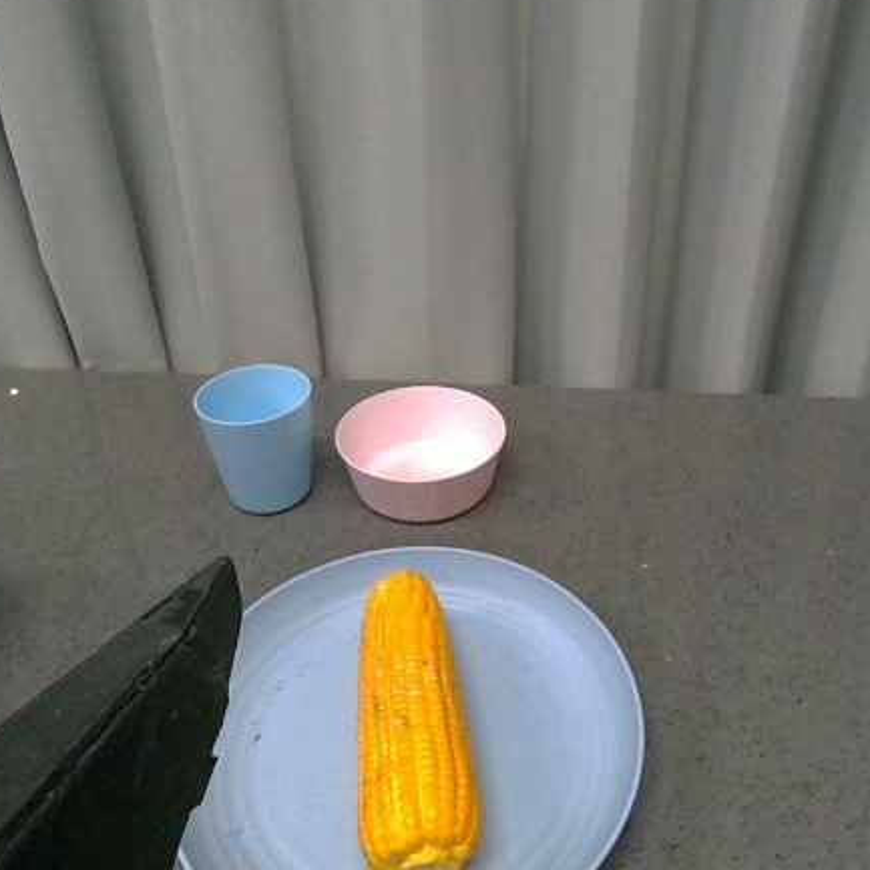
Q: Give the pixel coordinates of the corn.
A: (412,716)
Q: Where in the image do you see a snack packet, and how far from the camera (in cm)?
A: Snack packet not found.
